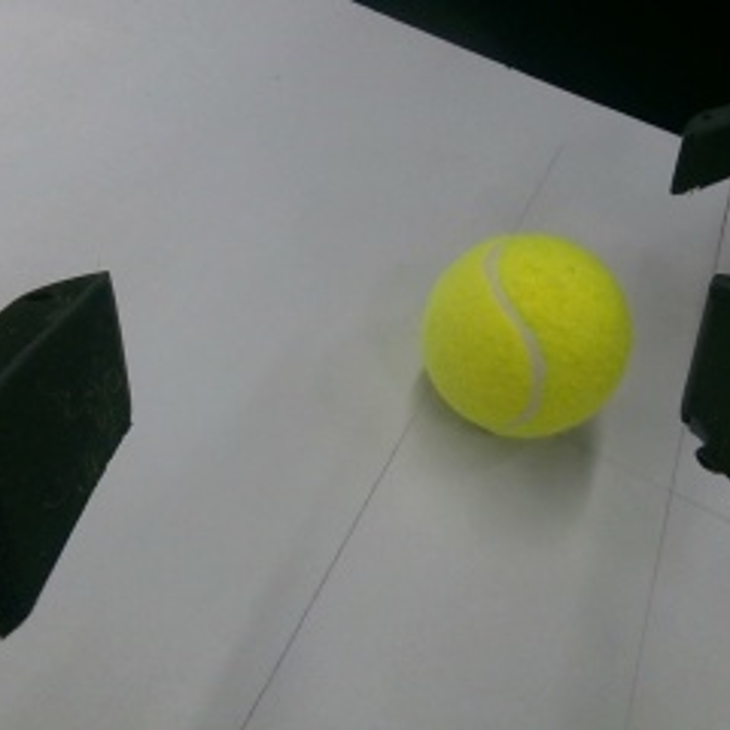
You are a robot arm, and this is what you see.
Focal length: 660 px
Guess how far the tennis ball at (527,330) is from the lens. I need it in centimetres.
Close to 18.8 cm.
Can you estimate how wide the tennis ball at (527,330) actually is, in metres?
roughly 0.062 m
